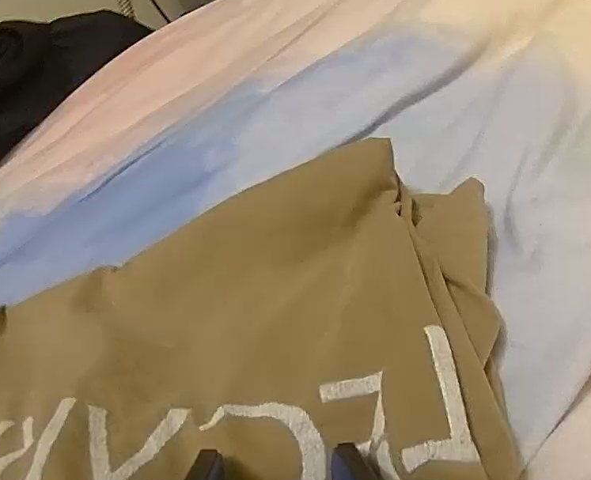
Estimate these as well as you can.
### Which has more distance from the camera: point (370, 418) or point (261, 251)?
point (261, 251)

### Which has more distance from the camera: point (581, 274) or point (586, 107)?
point (586, 107)

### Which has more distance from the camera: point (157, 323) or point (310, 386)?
point (157, 323)

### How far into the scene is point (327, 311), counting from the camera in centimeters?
approx. 18.4 cm

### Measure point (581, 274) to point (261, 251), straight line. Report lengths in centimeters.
approx. 11.6 cm

